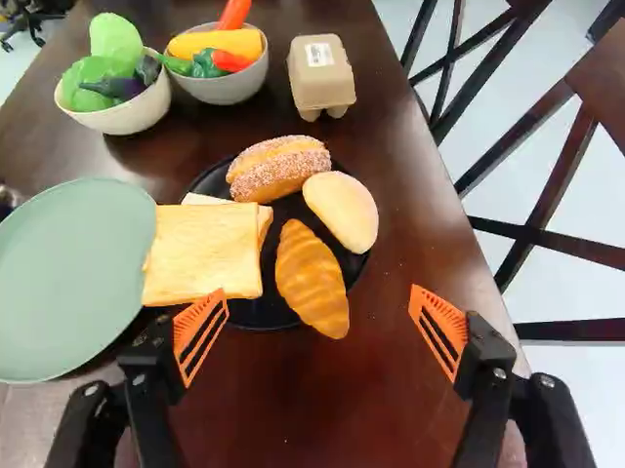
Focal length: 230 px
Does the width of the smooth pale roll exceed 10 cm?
no
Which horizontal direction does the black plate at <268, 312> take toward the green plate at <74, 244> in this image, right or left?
left
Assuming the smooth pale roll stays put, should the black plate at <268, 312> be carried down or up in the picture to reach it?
up
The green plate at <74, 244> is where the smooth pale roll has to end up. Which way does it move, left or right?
left
